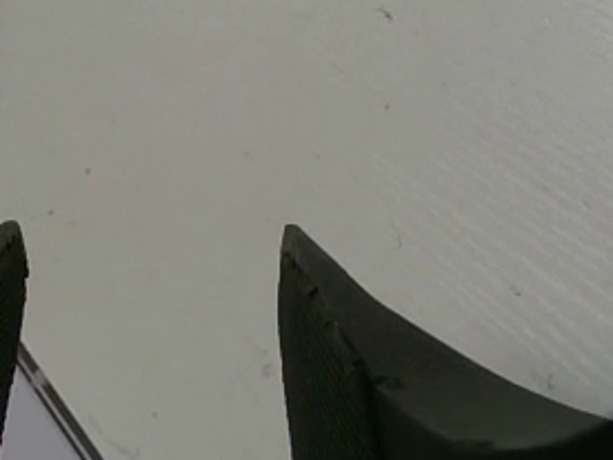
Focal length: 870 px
camera to pixel column 454, row 56 distance pls
Answer in cm. Just the number.
Answer:
32.5
camera to pixel column 447, row 103 distance pls
Answer in cm. Just the number.
Answer:
32.6
camera to pixel column 169, row 14 distance pls
Answer in cm. Just the number.
Answer:
40.3
